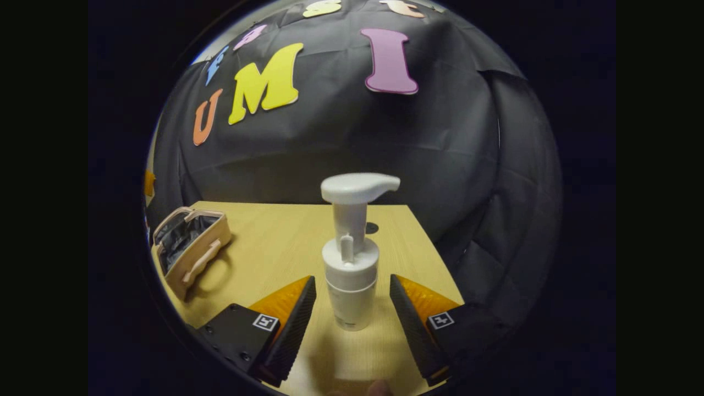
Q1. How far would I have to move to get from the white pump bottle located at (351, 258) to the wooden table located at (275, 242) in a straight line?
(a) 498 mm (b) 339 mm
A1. (b) 339 mm

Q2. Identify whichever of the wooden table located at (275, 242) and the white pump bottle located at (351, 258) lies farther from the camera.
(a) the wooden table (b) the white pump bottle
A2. (a) the wooden table

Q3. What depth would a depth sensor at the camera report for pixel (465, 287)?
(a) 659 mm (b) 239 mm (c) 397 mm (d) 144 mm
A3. (a) 659 mm

